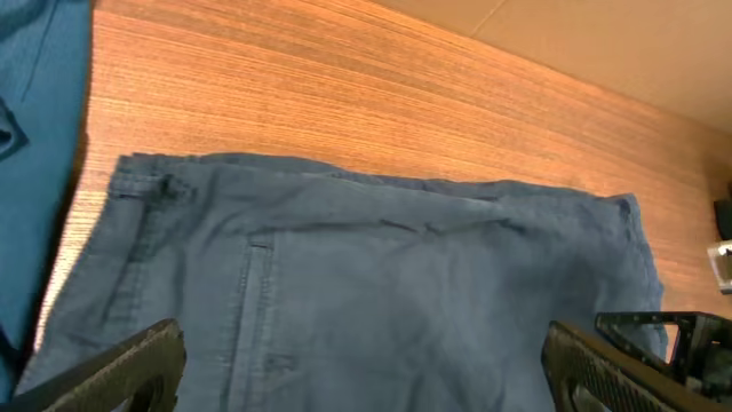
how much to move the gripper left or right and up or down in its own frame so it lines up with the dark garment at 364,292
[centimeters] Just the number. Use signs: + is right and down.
[-0.2, 10.6]
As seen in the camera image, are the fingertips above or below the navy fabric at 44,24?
below
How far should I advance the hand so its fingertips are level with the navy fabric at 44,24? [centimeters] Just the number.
20.0
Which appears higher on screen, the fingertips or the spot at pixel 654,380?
the fingertips
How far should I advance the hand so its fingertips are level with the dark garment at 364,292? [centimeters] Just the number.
14.9
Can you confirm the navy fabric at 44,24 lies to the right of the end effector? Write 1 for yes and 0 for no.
0
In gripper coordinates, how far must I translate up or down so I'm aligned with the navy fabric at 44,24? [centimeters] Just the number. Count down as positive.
-7.3
